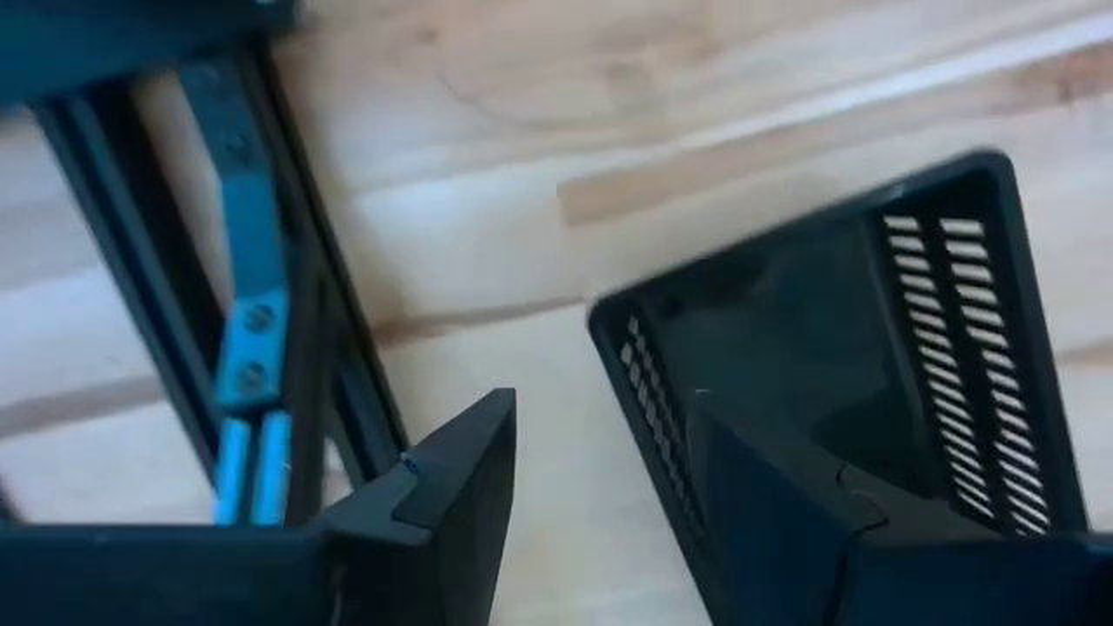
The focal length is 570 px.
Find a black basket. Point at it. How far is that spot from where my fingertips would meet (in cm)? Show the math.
Where the fingertips would meet: at (613, 417), depth ≈ 11.0 cm
Black basket: at (856, 322), depth ≈ 20.8 cm
Forward = object depth - fingertip depth = 20.8 - 11.0 = 9.8 cm
Right of the fingertips ≈ 10.0 cm
Down from the fingertips ≈ -1.8 cm
Distance = sqrt(forward^2 + right^2 + down^2) = sqrt(9.8^2 + 10.0^2 + (-1.8)^2) = 14.1 cm
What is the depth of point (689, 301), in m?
0.210
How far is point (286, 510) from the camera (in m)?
0.142
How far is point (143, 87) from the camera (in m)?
0.198
